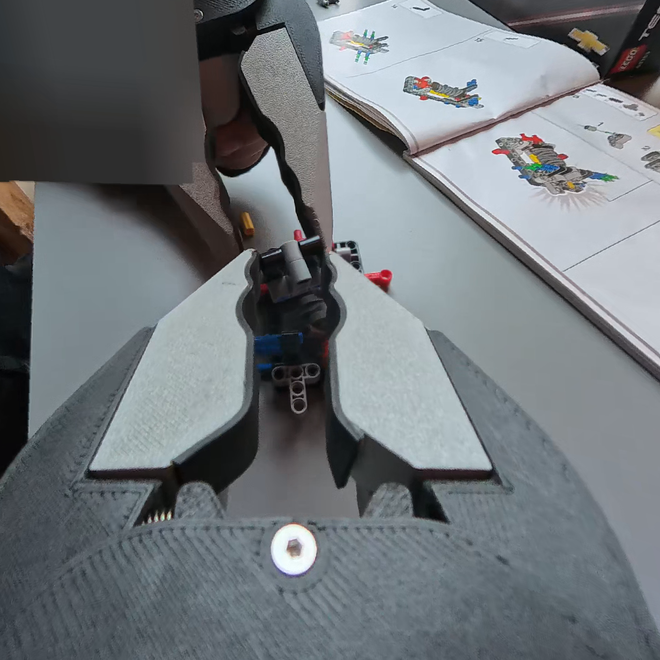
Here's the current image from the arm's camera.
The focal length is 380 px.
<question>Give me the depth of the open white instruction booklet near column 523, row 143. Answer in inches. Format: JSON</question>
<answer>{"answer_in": 11.2}</answer>
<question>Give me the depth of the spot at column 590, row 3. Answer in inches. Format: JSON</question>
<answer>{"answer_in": 12.3}</answer>
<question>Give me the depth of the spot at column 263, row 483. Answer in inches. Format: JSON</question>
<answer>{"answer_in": 6.9}</answer>
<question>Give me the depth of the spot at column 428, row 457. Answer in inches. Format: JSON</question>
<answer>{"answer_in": 2.8}</answer>
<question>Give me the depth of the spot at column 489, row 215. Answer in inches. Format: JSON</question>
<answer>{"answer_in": 9.8}</answer>
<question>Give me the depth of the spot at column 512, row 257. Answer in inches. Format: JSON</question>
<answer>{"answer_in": 9.5}</answer>
